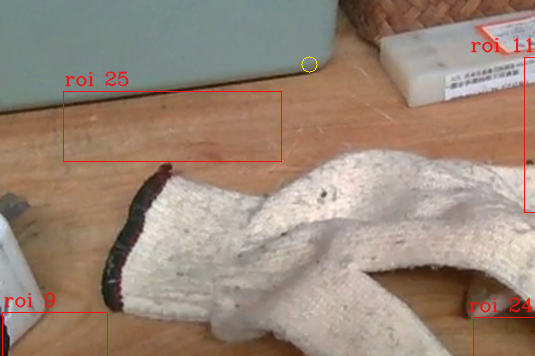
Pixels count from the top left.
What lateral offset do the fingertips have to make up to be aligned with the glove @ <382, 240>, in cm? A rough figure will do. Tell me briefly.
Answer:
Laterally, the glove @ <382, 240> lies away from the gripper tips by 3 cm right.
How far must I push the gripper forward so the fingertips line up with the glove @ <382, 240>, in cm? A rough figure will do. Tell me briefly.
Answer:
The along-axis distance from the fingertips to the glove @ <382, 240> works out to 9 cm.
